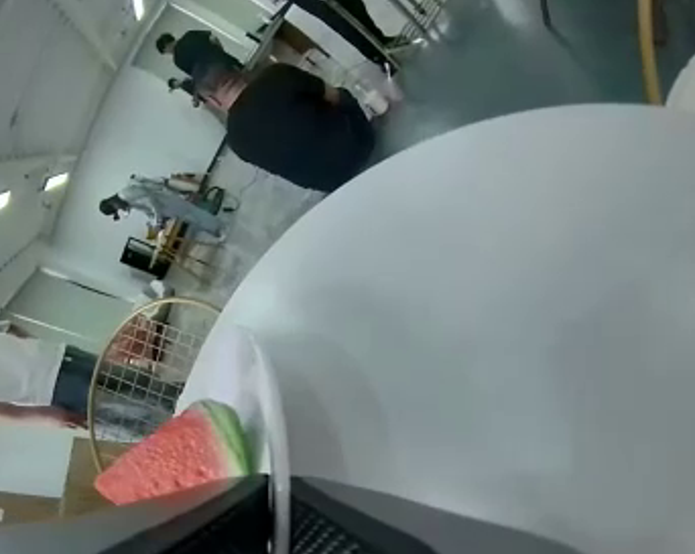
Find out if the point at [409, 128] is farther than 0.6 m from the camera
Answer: yes
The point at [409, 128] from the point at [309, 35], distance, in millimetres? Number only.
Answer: 2996
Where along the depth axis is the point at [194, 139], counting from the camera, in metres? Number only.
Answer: 5.207
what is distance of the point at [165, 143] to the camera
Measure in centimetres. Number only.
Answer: 496.0
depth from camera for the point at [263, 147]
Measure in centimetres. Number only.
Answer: 112.3
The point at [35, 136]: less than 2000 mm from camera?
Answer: no
